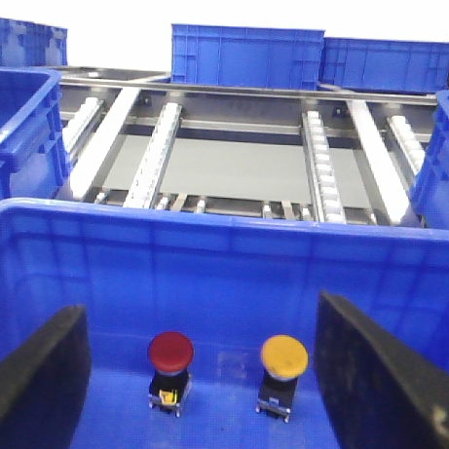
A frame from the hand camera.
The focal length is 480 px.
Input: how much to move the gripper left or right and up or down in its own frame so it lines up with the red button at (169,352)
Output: 0.9 in to the left; 7.4 in down
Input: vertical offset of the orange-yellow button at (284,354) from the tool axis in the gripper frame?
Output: 7.4 in down
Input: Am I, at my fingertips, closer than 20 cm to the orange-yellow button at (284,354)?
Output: No
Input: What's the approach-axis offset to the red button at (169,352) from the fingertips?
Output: 9.4 in
